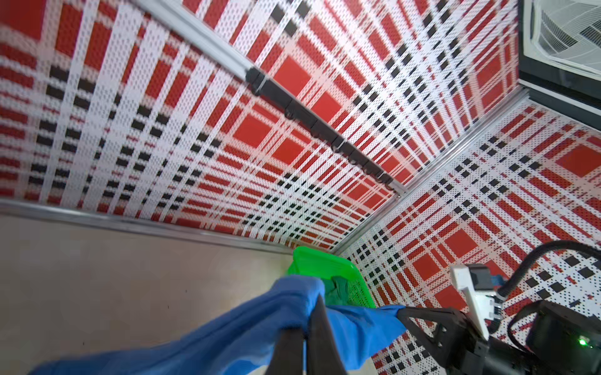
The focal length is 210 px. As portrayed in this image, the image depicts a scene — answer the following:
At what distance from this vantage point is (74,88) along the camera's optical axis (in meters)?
0.348

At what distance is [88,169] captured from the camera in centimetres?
43.9

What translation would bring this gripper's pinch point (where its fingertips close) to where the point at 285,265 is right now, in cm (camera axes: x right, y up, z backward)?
(-6.5, -22.7, -68.8)

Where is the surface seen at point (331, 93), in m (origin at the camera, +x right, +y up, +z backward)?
(0.064, 0.200, -0.492)

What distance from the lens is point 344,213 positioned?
890 millimetres

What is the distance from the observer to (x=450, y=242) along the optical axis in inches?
29.01

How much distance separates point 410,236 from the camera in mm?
836

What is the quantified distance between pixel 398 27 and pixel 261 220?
2.066ft

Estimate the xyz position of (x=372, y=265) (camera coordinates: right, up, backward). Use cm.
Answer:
(29.9, -32.5, -91.5)

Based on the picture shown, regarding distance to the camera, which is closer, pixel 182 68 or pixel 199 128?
pixel 182 68

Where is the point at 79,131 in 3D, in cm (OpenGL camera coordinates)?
(-41.4, 9.4, -38.9)

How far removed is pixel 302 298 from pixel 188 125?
1.527 ft

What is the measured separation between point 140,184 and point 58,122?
17.3 centimetres

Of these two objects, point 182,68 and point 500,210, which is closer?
point 182,68

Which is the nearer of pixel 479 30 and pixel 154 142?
pixel 154 142

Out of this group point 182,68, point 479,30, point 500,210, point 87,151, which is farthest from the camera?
point 500,210

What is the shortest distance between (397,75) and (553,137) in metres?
0.537

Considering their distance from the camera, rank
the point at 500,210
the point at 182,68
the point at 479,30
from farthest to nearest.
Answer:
the point at 500,210
the point at 479,30
the point at 182,68

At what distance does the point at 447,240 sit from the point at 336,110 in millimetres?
597

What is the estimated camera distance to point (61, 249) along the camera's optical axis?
40.1 centimetres

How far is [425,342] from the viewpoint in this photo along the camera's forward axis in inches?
12.82

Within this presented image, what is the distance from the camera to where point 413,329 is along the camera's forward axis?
13.35 inches

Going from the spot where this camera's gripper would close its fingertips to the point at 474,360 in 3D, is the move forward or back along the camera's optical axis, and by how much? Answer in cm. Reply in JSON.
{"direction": "forward", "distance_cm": 18.4}

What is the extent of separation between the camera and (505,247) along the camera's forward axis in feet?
2.085

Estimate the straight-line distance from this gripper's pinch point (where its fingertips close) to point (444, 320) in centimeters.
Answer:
33.8

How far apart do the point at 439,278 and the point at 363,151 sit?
0.499 m

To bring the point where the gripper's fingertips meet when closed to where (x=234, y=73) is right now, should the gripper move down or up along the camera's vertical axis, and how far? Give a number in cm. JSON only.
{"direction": "up", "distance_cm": 25.4}
